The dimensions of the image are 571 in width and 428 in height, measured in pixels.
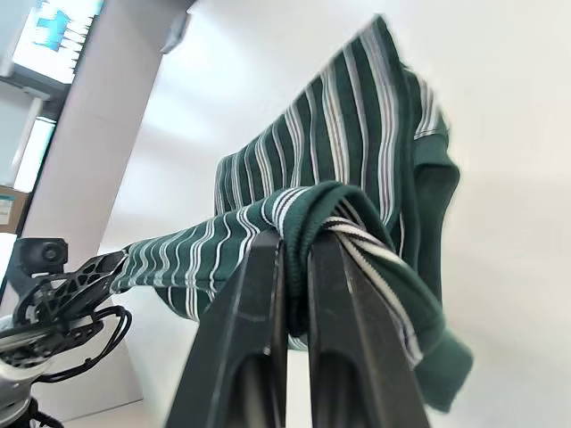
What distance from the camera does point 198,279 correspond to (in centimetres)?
13.5

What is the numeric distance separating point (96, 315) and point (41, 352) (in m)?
0.049

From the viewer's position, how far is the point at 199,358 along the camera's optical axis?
0.053 m

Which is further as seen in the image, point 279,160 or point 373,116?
point 279,160

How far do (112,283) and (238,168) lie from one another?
0.153 m

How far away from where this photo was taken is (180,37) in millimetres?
650

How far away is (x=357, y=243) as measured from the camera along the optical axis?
0.256 ft

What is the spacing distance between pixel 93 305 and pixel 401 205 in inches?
10.01

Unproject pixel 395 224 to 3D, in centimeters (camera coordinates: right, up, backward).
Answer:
(5.8, 0.1, -14.8)

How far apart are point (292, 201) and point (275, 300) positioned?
0.111ft

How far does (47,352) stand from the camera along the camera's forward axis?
0.741 ft

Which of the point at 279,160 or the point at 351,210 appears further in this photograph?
the point at 279,160

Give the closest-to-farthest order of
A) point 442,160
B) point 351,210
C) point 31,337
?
point 351,210 < point 442,160 < point 31,337

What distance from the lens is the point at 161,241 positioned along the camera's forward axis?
18.7 centimetres

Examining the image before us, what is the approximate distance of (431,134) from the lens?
0.151 metres

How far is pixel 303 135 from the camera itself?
0.217m

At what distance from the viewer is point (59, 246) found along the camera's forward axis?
0.863 ft

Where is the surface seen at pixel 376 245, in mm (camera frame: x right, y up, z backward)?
(26, -6, -82)

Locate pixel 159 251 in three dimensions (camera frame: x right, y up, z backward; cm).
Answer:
(-8.6, -1.7, -17.8)

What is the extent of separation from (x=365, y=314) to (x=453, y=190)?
0.118 m

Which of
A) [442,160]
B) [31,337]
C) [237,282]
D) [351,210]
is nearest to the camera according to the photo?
[237,282]

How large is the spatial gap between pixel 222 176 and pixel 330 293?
11.05 inches
